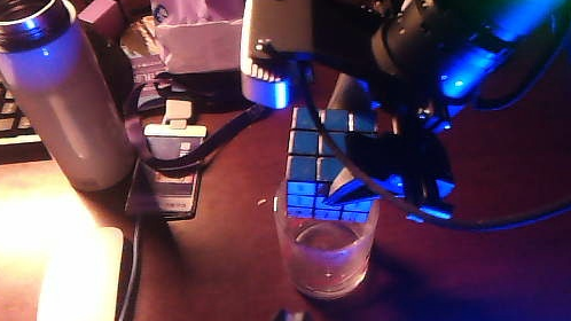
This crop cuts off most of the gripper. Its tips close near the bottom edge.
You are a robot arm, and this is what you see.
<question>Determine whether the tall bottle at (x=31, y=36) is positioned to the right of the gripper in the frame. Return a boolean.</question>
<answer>False</answer>
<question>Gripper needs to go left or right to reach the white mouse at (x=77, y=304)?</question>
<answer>Left, that's it.</answer>
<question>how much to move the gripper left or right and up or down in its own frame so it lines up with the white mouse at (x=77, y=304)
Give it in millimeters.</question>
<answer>Shift 202 millimeters to the left and 253 millimeters down.</answer>
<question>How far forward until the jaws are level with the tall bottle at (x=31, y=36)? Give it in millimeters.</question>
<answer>275 millimeters along the approach axis.</answer>
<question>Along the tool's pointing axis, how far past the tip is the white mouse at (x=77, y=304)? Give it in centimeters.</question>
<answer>Looks like 22.0 centimeters.</answer>
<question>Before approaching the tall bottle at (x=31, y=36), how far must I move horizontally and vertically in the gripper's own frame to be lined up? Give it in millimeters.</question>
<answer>The alignment correction needed for the tall bottle at (x=31, y=36) in the gripper's own frame is 209 millimeters to the left and 50 millimeters down.</answer>
